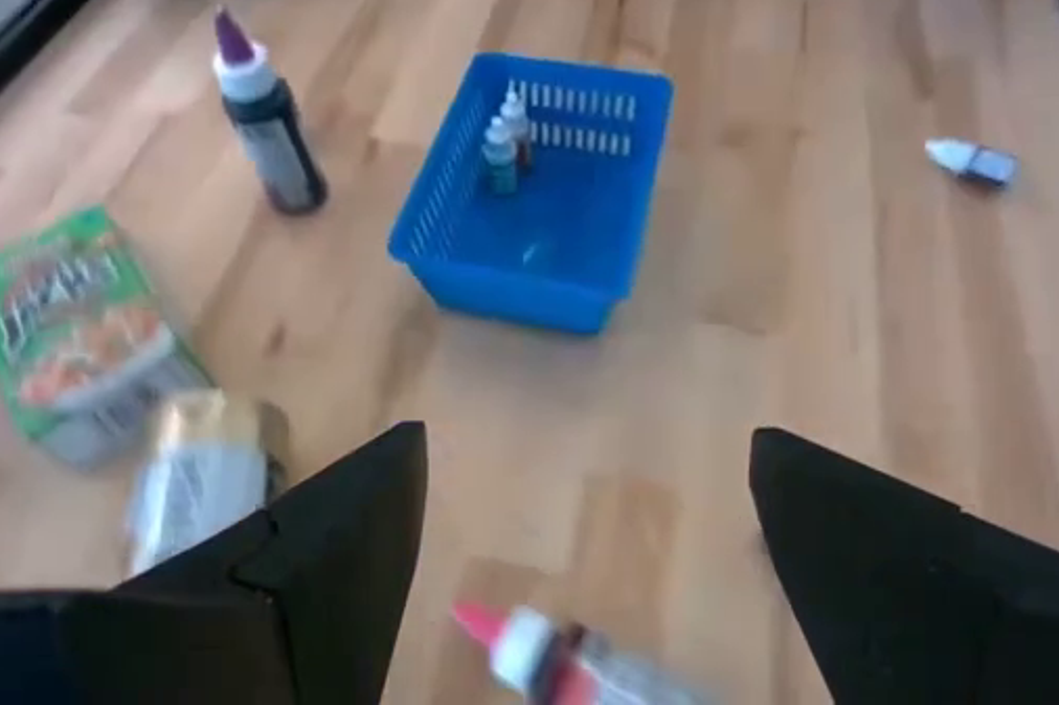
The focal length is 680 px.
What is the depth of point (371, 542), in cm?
8.0
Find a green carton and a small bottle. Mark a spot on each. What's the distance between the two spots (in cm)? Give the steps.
Green carton: pixel (84, 346), depth ≈ 30.7 cm
Small bottle: pixel (256, 91), depth ≈ 33.2 cm
Difference in the image plane ≈ 14.3 cm
Depth difference = 33.2 − 30.7 = 2.5 cm
Total distance = √(difference in the image plane² + depth difference²) = √(14.3² + 2.5²) = 14.5 cm
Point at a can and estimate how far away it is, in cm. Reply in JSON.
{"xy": [214, 475], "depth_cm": 25.8}
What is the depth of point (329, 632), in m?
0.069
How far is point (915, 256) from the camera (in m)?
0.372
